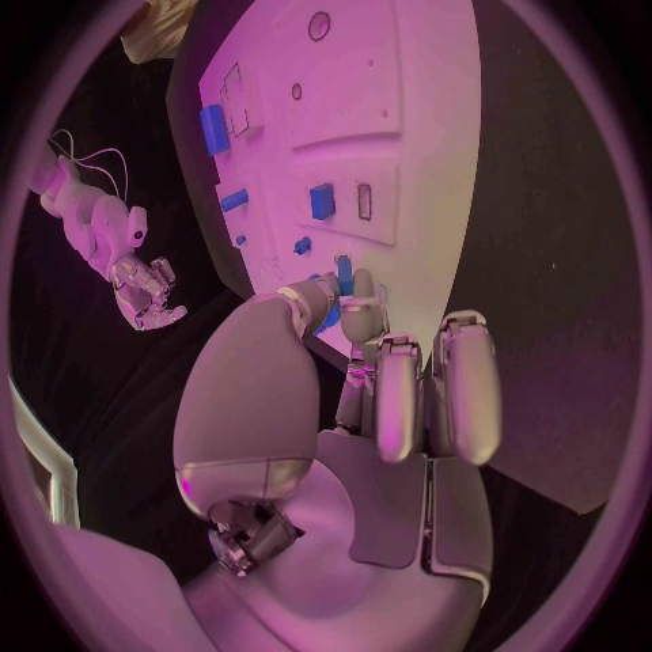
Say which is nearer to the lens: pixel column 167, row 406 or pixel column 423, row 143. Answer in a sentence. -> Between pixel column 167, row 406 and pixel column 423, row 143, the one closer to the camera is pixel column 423, row 143.
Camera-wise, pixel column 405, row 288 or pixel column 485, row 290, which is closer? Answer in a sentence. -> The nearer to the camera, of pixel column 405, row 288 and pixel column 485, row 290, is pixel column 485, row 290.
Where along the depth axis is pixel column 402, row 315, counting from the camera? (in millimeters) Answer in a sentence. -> The range from the camera to pixel column 402, row 315 is 178 mm.
